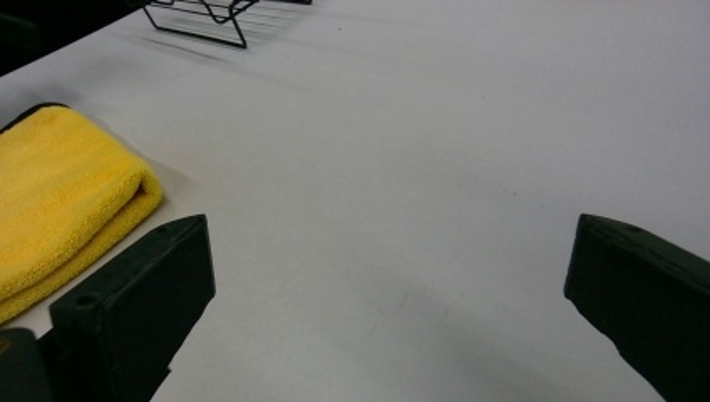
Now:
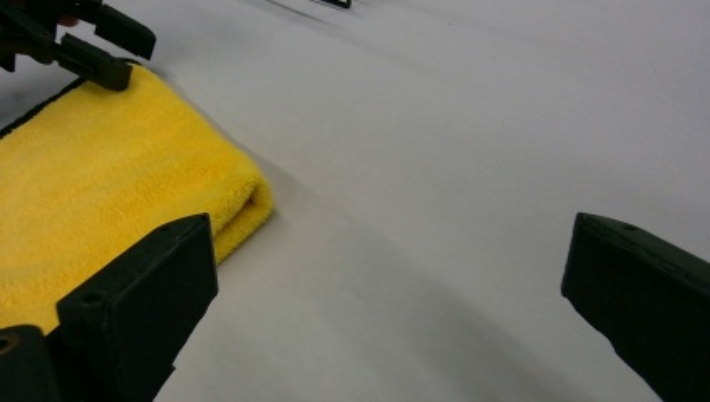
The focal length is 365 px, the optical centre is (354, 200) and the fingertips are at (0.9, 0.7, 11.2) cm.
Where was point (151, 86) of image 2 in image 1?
[74, 121]
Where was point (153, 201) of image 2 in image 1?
[66, 202]
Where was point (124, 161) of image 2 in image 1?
[47, 178]
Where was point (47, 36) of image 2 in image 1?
out of view
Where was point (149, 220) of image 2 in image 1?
[62, 216]
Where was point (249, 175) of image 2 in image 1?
[137, 169]
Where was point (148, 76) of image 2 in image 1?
[72, 114]
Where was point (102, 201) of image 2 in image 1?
[24, 207]
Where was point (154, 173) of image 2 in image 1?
[69, 181]
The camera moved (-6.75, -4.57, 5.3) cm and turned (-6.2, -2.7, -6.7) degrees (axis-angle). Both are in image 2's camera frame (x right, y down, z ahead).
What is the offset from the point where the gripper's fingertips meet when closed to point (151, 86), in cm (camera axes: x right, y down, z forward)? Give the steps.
In image 1: (74, 121)
Lens distortion: small
Without the rotation = (74, 121) rotated by (6.2, 2.7, 6.7) degrees = (105, 50)
Shift in x = 105 - 151 = -46 px
Pixels from centre = 105 - 354 = -249 px
Depth = (focal length · move right - pixels from centre · move ahead) / shift = (365 · (-6.75) - (-249) · 5.3) / (-46) = (-2463.75 - (-1319.7)) / (-46) = -1144.05 / (-46) = 24.9 cm
Right of the camera ≈ -14.0 cm
Down from the camera ≈ -7.9 cm
From the fingertips = (right, down, depth) - fingertips = (-14.0, -7.9, 24.9) - (0.9, 0.7, 11.2) = (-14.9, -8.6, 13.7) cm
Between the fingers? no
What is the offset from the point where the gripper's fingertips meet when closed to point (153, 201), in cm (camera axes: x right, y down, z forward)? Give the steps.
In image 1: (66, 202)
Lens distortion: small
Without the rotation = (66, 202) rotated by (6.2, 2.7, 6.7) degrees = (94, 131)
Shift in y = 131 - 201 = -70 px
Pixels from centre = 131 - 200 = -69 px
Depth = (focal length · move down - pixels from centre · move ahead) / shift = (365 · (-4.57) - (-69) · 5.3) / (-70) = (-1668.05 - (-365.7)) / (-70) = -1302.35 / (-70) = 18.6 cm
Right of the camera = (x - centre x) · depth / focal length = (153 - 354) · 18.6 / 365 = -10.2 cm
Down from the camera = (y - centre y) · depth / focal length = (201 - 200) · 18.6 / 365 = 0.1 cm
From the fingertips = (right, down, depth) - fingertips = (-10.2, 0.1, 18.6) - (0.9, 0.7, 11.2) = (-11.1, -0.6, 7.4) cm
Between the fingers? no
